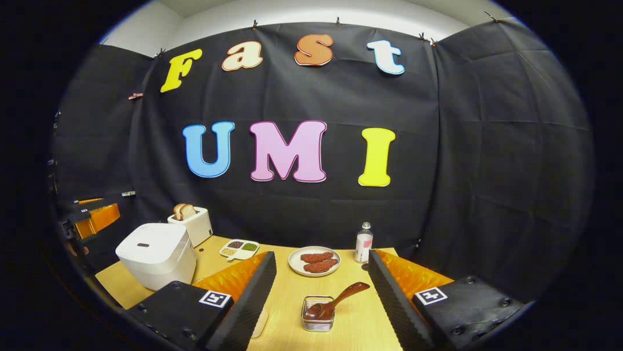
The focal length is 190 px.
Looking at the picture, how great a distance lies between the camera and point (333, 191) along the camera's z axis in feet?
2.80

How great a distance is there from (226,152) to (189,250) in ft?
1.85

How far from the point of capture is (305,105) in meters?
0.81

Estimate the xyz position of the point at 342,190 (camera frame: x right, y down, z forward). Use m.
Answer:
(0.141, 0.081, 0.851)

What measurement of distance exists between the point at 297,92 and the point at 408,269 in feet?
2.90

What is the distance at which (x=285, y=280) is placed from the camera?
540 mm

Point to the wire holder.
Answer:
(317, 316)

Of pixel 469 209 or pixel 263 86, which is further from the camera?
pixel 263 86

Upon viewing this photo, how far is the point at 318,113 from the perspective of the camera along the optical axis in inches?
31.88

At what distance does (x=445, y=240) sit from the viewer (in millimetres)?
670

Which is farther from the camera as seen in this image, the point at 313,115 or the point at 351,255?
the point at 313,115

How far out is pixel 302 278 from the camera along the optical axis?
556 mm

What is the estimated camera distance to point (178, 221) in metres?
0.62

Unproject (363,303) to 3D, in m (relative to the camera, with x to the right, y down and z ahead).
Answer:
(0.146, 0.422, 0.400)

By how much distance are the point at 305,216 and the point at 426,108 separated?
2.897ft

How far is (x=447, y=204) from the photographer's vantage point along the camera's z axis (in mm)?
704

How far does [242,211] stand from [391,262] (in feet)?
2.99

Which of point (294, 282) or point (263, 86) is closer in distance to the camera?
point (294, 282)
